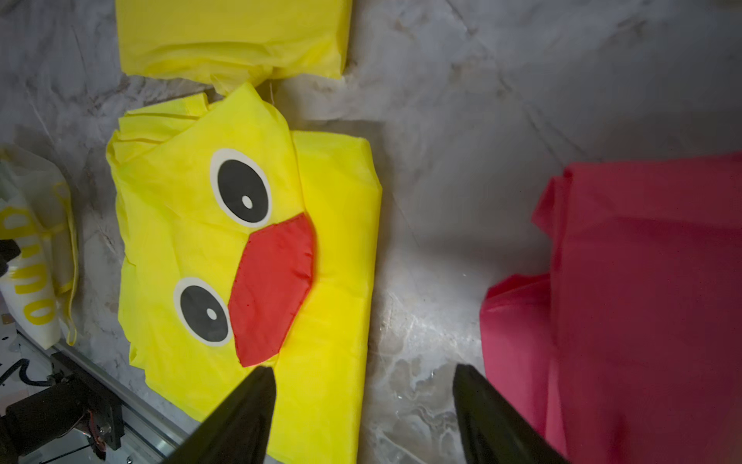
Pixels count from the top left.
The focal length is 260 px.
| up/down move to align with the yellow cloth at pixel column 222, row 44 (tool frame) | Up: 114 millimetres. |
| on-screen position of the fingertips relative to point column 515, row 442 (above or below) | Above. |
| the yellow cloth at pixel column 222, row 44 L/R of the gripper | Left. |
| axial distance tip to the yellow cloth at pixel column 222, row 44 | 139 millimetres. |
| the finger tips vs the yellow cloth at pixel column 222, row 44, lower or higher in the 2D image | Lower. |
